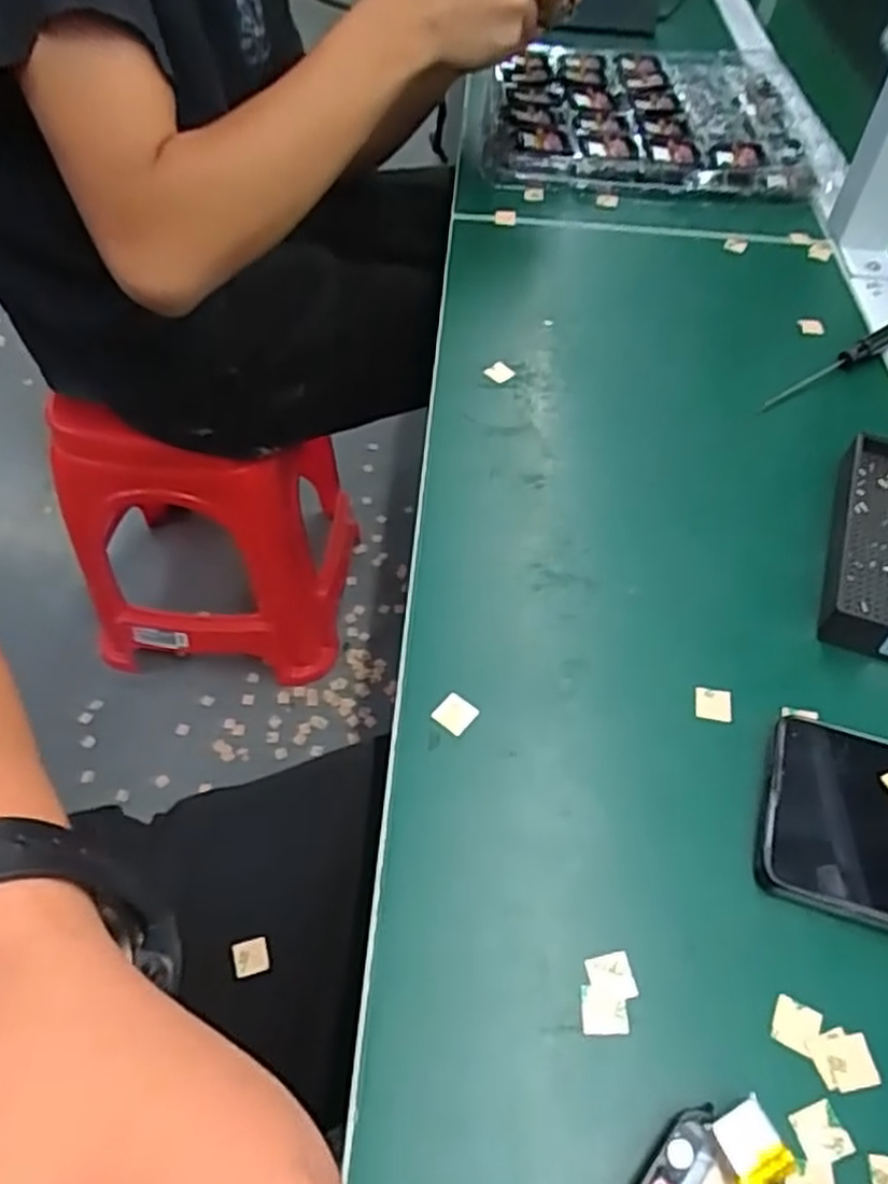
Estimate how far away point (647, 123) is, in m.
0.70
